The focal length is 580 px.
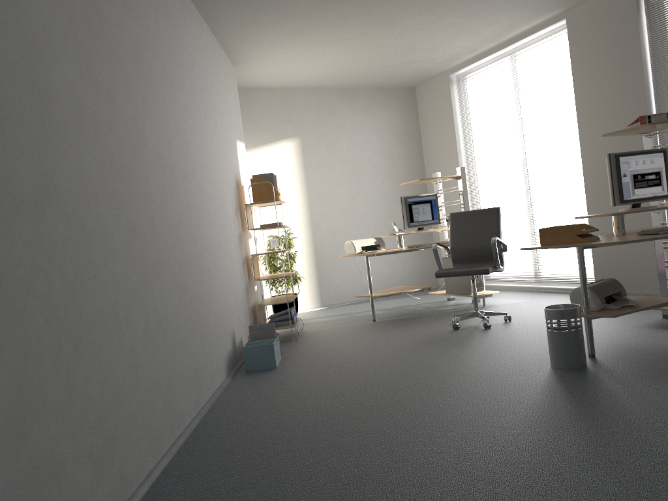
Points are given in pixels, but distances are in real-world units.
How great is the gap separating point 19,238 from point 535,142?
246 inches

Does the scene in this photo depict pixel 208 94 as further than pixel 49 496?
Yes

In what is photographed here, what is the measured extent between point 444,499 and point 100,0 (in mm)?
2607

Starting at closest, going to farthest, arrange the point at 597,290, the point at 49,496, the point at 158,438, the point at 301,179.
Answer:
the point at 49,496 → the point at 158,438 → the point at 597,290 → the point at 301,179

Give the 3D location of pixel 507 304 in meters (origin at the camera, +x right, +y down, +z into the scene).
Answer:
(1.86, 0.58, 6.20)

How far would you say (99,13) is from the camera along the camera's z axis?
266cm

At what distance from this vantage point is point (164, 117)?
3.51 metres

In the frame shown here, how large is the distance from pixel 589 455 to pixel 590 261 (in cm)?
440

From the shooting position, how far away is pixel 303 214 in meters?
7.75

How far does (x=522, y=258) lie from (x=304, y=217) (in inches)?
113

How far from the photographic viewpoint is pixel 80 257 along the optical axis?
2.17m

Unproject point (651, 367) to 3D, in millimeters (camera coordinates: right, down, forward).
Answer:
(1819, 671, 3317)

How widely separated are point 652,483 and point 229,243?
3741mm

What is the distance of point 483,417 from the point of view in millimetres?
2835

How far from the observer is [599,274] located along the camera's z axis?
20.0ft

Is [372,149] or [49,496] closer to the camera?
[49,496]

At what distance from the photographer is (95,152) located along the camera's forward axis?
2424 mm

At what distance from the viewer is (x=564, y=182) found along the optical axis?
6.58 metres

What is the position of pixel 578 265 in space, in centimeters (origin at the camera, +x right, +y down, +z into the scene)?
(156, 9, 368)

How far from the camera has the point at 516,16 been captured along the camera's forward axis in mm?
6012

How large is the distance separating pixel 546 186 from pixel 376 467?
17.2 ft

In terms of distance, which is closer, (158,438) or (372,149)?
(158,438)

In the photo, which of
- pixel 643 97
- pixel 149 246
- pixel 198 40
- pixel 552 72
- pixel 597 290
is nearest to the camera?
pixel 149 246
